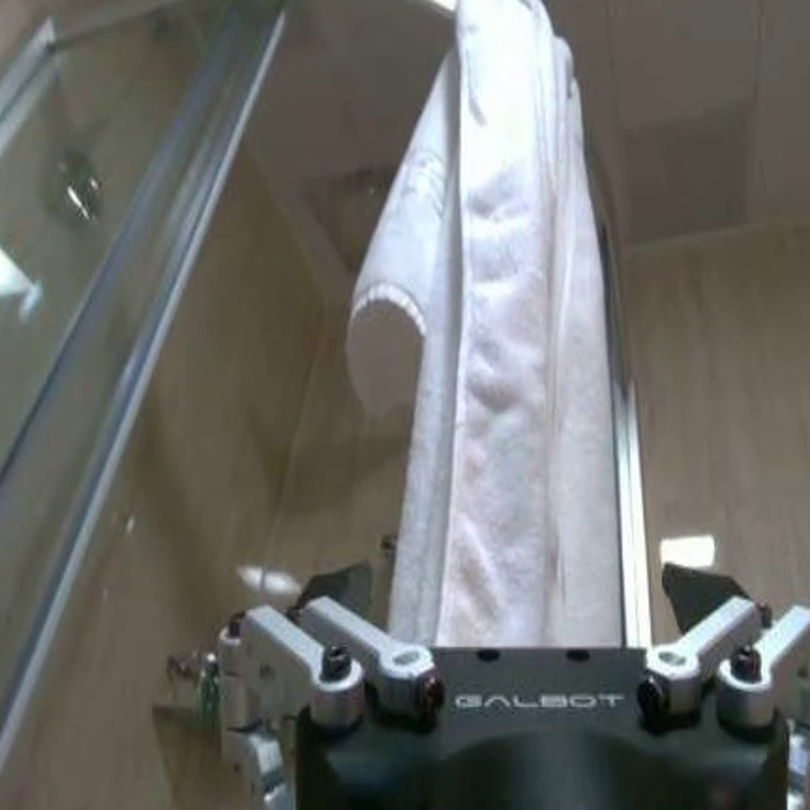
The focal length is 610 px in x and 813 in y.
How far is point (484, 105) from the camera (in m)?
0.710
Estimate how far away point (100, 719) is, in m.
0.990
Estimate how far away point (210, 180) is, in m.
0.684
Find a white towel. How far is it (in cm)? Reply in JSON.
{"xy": [503, 370], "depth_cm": 49.1}
